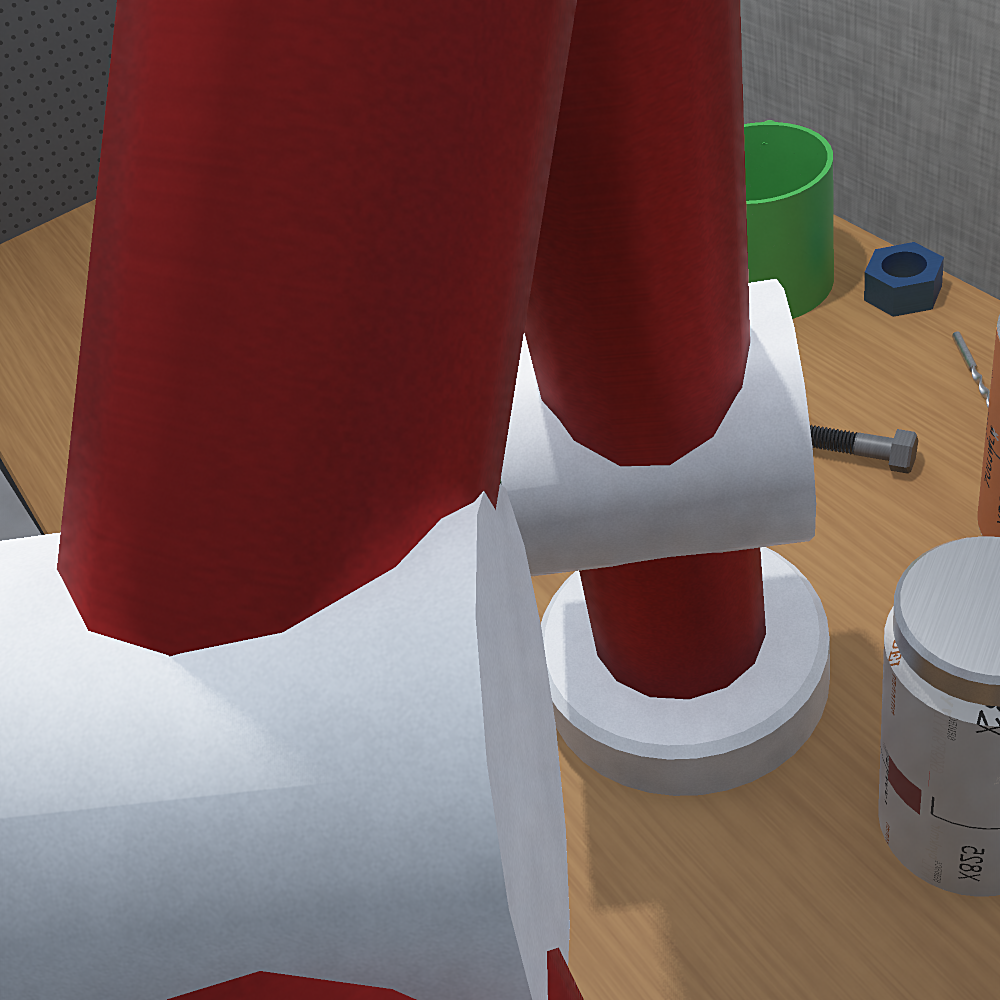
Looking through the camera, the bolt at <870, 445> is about 25.3 in away.
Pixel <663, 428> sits 16.3 in from the camera.
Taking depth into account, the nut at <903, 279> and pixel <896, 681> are 14.0 in apart.
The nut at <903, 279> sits 28.3 in from the camera.
